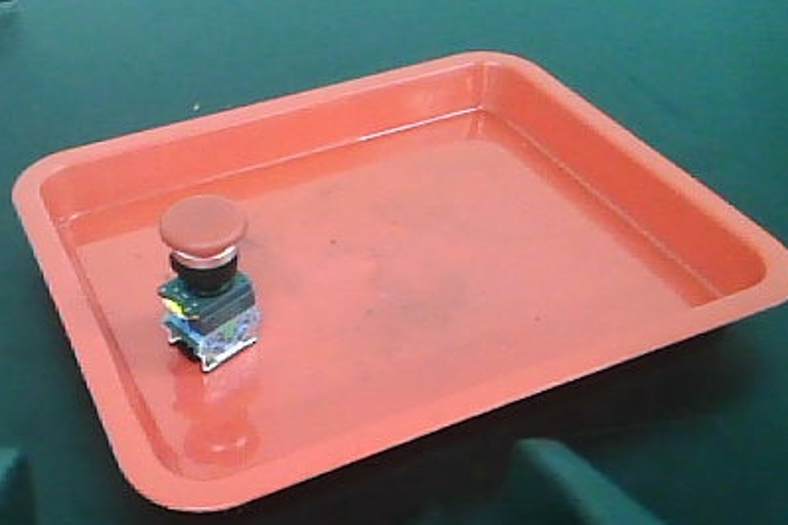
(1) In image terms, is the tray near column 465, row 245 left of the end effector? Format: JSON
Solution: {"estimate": false}
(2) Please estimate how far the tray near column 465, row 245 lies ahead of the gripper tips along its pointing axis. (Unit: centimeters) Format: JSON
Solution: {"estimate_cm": 38.8}
